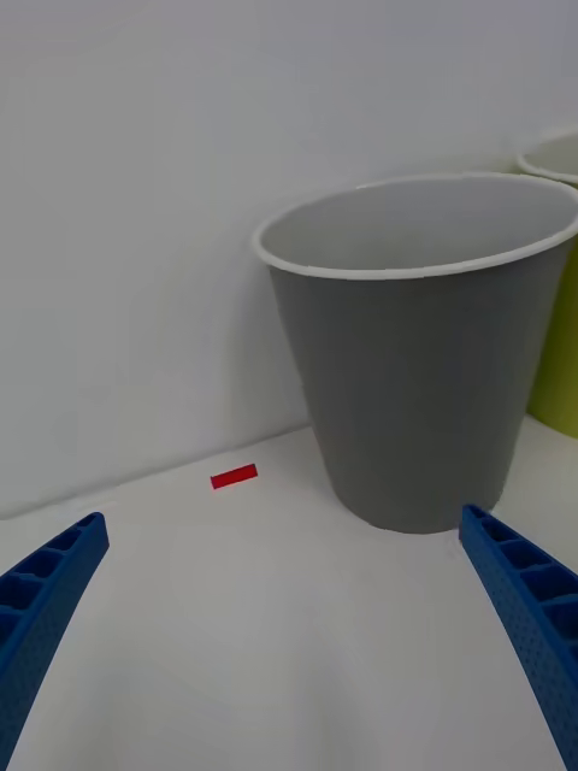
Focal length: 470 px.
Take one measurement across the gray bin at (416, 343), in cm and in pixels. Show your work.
Actual size: about 26.0 cm
Opposite edges: (403, 180), (503, 487)
Size in the image = sqrt((503 - 403)^2 + (487 - 180)^2) = 323 px
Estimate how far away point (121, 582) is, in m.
0.381
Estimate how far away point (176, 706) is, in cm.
29.5
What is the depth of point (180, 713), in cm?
29.2
